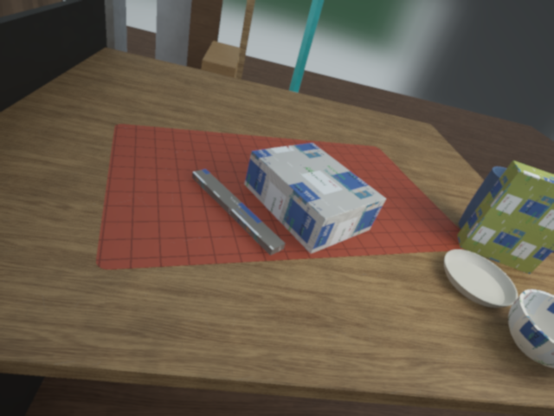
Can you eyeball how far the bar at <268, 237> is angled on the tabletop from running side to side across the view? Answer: 48°
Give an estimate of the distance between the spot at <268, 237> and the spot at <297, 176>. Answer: 12 centimeters
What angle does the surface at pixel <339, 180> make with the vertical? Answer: 90°
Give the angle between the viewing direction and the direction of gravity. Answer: 54°
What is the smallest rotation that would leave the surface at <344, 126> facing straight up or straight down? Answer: 0°
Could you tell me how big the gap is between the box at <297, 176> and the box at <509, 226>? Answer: 19 centimeters
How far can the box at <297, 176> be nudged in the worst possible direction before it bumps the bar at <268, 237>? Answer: 4 centimeters
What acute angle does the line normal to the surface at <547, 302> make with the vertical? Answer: 86°
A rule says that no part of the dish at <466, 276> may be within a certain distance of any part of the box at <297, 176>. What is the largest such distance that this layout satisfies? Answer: 13 centimeters
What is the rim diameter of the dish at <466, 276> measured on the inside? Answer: 12 centimeters
